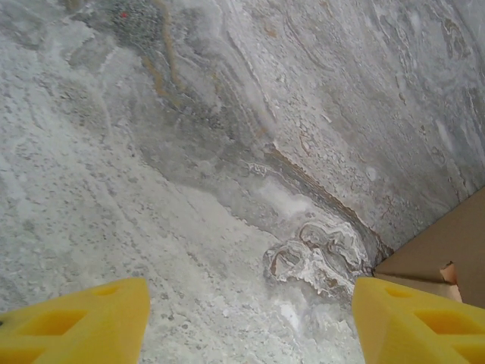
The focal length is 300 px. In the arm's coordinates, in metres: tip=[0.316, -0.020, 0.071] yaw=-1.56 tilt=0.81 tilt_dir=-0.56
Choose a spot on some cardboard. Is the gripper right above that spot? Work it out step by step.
Cardboard: pixel (445, 255)
Spot straight below the gripper: (190, 277)
Gap right in the image ≈ 0.119 m
Gap up in the image ≈ 0.010 m
Image right, in the arm's axes = (cos(yaw), sin(yaw)) = (cos(-1.56), sin(-1.56)) = (0.011, -1.000)
Image up, in the arm's axes = (-sin(yaw), cos(yaw)) = (1.000, 0.011)
Move = gap right × image right + gap up × image up = 0.119 × (0.011, -1.000) + 0.010 × (1.000, 0.011) = (0.011, -0.119) m
New position = tip + move = (0.316, -0.020) + (0.011, -0.119) = (0.327, -0.139) m
Distance to move = √(0.011² + (-0.119)²) = 0.120 m
Lined up (within 0.02 m)? 0.120 ≥ 0.02, so no
